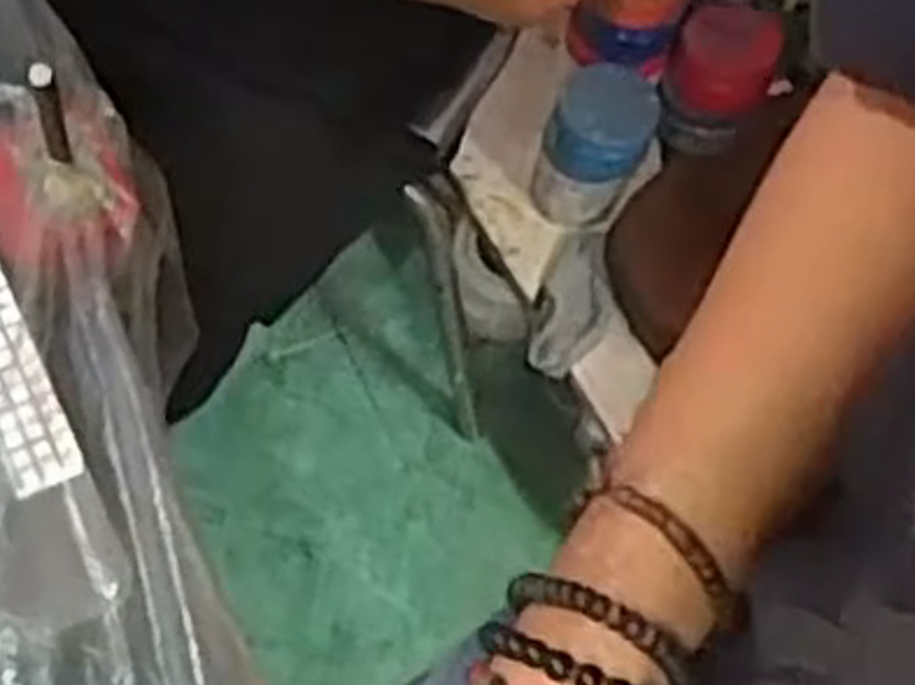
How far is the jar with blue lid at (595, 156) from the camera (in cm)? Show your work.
Opposite edges: (626, 67), (563, 227)
True size ≈ 16.1 cm
Size in pixels = √((626 - 563)² + (227 - 67)²) = 172 px
Focal length ≈ 1440 px
Depth = focal length · true size / size in pixels = 1440 · 16.1 / 172 = 134.8 cm
